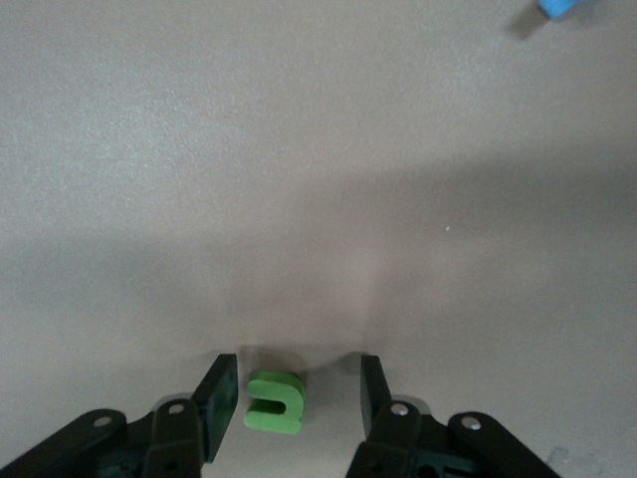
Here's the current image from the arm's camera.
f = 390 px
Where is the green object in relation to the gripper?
The green object is on the surface between the two black jaws of the gripper.
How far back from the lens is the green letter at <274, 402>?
~16.1 centimetres
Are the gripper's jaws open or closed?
They are open.
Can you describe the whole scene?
A black two-fingered gripper reaches in from the bottom of the view over a plain greyish surface. A small green piece shaped like a letter or number lies between its fingers, and part of a blue object shows at the top right corner. The rest of the surface is mostly bare, with soft shadows across it.
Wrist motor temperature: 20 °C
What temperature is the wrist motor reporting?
The wrist motor is reporting 20 °C.
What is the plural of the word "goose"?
The plural of "goose" is "geese".
